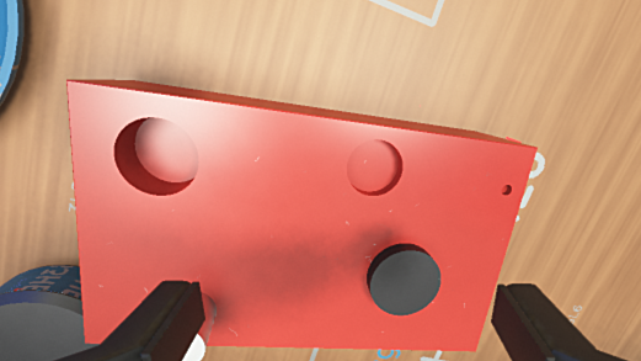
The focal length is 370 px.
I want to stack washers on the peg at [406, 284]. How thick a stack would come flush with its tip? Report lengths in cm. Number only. 0.8
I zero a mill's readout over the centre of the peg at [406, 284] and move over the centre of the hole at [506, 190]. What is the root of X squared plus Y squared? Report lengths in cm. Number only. 6.2
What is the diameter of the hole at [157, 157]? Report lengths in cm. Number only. 3.0
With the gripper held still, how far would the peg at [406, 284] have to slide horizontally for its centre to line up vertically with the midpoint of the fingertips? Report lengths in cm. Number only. 4.5
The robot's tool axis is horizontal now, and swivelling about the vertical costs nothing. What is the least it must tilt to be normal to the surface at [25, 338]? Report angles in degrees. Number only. 90
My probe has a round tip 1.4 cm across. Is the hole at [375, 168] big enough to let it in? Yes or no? yes
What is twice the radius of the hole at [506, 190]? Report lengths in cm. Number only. 0.5
